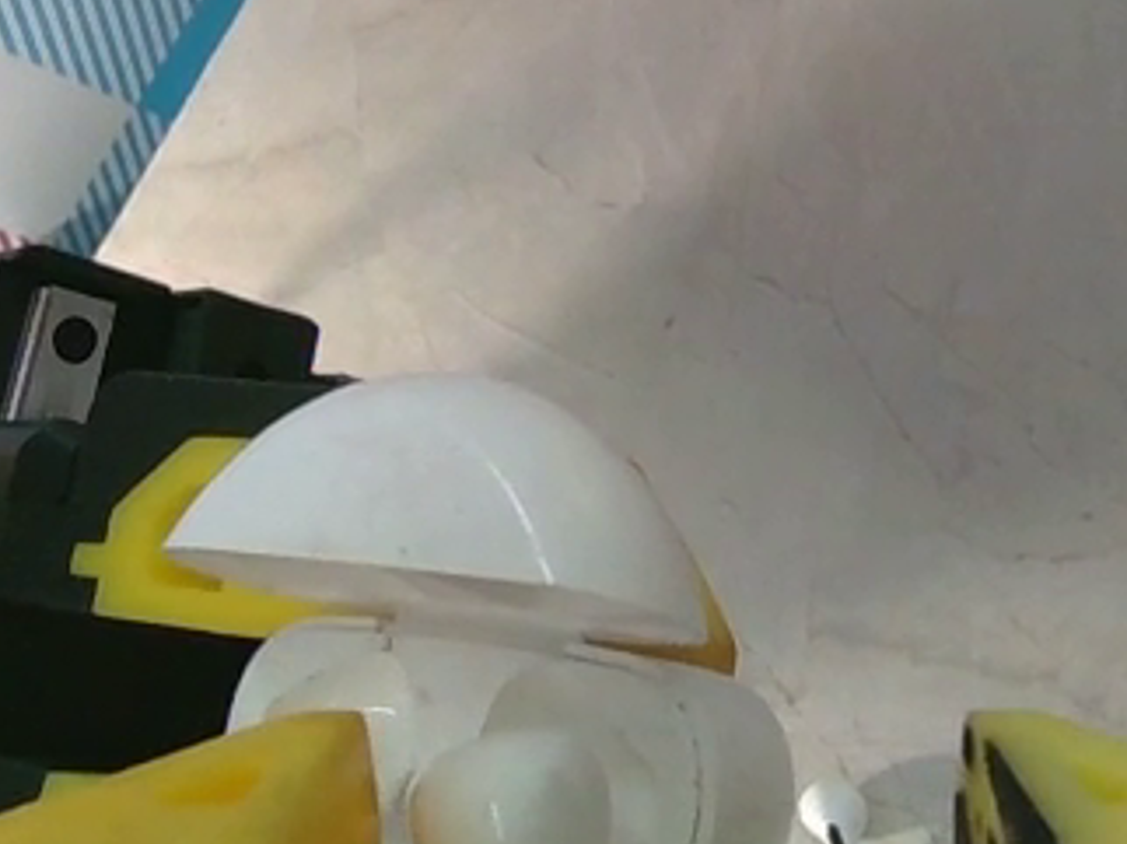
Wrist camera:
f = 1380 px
If a sideways scanning beam hits the lid after the earbud near (x=834, y=810), is it travelling toward the right or left?
=> left
Would moving the earbud near (x=834, y=810) leftward in the camera view bring it horizontally closer to the lid?
=> yes
If they were matching objects, which would take up more pixels in this wrist-camera shot, the earbud near (x=834, y=810) or the lid?
=> the lid
